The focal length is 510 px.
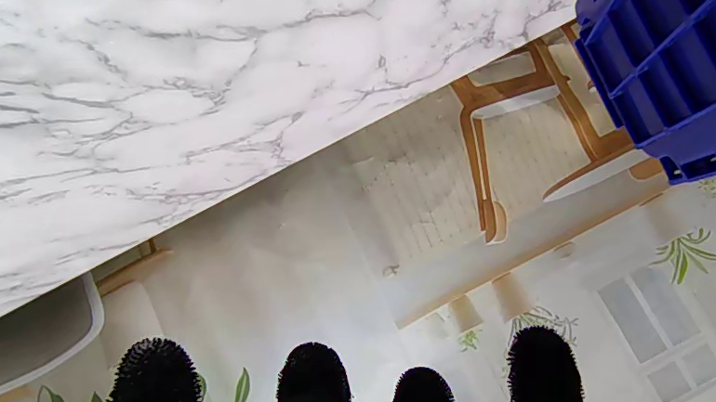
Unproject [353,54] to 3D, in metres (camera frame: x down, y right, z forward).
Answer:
(-0.086, -0.001, 0.312)

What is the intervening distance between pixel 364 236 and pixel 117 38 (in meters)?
0.357

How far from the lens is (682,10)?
0.504 feet

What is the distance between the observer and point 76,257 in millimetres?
458

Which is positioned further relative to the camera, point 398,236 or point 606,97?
point 398,236

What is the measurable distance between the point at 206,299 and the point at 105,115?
0.294 m

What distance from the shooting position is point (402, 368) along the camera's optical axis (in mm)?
536

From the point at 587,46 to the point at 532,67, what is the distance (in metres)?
0.376

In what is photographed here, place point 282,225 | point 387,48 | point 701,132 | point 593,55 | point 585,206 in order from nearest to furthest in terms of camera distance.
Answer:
point 701,132 → point 593,55 → point 387,48 → point 282,225 → point 585,206

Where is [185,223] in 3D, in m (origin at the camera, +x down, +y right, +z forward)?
(0.024, -0.168, 0.536)

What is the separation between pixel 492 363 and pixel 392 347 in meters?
0.117

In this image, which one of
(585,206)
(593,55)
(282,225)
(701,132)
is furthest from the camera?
(585,206)

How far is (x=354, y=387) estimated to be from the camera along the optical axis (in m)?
0.520

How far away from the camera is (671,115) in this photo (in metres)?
0.192

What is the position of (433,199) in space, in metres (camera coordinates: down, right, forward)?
(-0.002, 0.086, 0.564)

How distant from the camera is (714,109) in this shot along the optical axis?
0.530ft

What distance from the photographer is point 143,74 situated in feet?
0.801

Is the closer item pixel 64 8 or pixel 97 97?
pixel 64 8

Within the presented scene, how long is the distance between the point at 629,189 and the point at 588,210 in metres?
0.058

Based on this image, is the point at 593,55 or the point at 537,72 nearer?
the point at 593,55

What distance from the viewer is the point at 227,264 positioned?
0.528 m

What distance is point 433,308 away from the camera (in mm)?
554

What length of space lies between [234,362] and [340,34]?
0.349 meters
